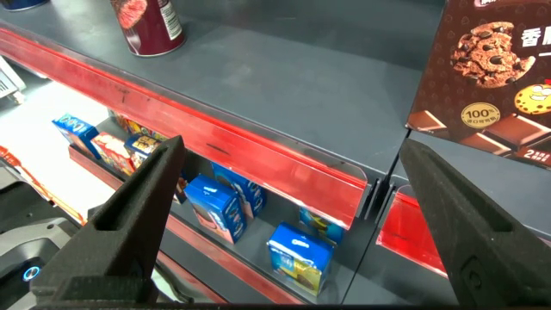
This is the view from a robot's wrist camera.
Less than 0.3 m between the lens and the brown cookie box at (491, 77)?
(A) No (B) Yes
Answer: (B)
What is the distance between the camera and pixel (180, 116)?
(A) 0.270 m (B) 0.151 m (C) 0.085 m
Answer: (A)
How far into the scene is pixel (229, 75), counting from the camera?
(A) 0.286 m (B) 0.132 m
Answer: (A)
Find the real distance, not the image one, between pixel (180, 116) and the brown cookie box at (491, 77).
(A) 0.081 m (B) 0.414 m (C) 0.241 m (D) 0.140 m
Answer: (C)
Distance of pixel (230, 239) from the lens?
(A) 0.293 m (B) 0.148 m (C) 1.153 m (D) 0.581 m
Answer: (D)
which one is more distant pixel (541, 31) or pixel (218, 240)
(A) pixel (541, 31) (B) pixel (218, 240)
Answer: (B)
